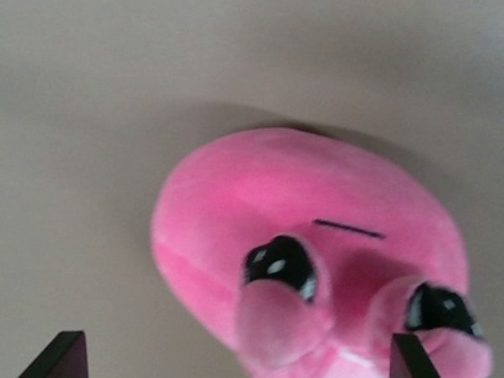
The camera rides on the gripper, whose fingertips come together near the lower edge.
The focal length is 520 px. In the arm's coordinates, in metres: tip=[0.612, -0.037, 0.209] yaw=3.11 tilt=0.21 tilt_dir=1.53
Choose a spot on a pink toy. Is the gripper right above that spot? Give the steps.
Pink toy: pixel (300, 246)
Where the gripper would land: (244, 299)
Error right in the picture ≈ 0.024 m
Error up in the picture ≈ 0.012 m
Picture right, in the arm's axes = (cos(yaw), sin(yaw)) = (cos(3.11), sin(3.11)) = (-1.000, 0.032)
Picture up, in the arm's axes = (-sin(yaw), cos(yaw)) = (-0.032, -1.000)
Move = error right × picture right + error up × picture up = 0.024 × (-1.000, 0.032) + 0.012 × (-0.032, -1.000) = (-0.024, -0.011) m
New position = tip + move = (0.612, -0.037) + (-0.024, -0.011) = (0.588, -0.048) m
Distance to move = √((-0.024)² + (-0.011)²) = 0.026 m
Lined up (within 0.02 m)? 0.026 ≥ 0.02, so no
